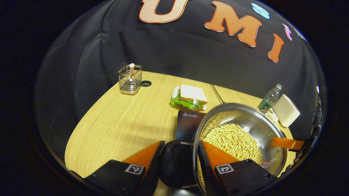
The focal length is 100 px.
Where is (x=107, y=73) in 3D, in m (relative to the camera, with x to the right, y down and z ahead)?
(-0.503, -0.210, 0.584)

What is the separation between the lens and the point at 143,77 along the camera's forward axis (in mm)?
522

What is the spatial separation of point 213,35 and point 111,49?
0.645m

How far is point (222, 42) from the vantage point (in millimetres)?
424

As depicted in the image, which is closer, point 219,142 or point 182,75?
point 219,142

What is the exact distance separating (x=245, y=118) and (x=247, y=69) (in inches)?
19.78

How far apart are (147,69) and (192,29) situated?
1.327 ft

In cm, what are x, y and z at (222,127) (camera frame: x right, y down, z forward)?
(11.4, 8.2, 20.9)

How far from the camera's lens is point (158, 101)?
1.229 feet

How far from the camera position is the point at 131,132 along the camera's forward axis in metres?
0.238

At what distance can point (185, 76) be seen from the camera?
61.9 centimetres

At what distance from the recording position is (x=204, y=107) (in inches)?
14.43

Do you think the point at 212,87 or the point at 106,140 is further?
the point at 212,87

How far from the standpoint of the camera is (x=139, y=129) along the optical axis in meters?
0.254

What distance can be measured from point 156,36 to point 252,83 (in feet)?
2.465

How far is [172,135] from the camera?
0.839 ft

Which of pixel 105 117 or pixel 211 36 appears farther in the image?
pixel 211 36
